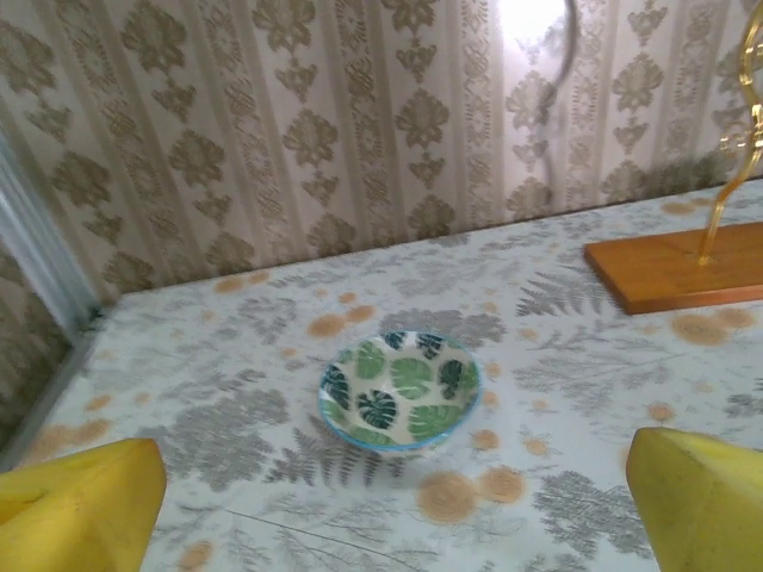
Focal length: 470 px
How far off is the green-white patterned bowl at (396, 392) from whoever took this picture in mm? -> 400 millimeters
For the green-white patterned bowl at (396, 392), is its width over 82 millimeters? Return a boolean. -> true
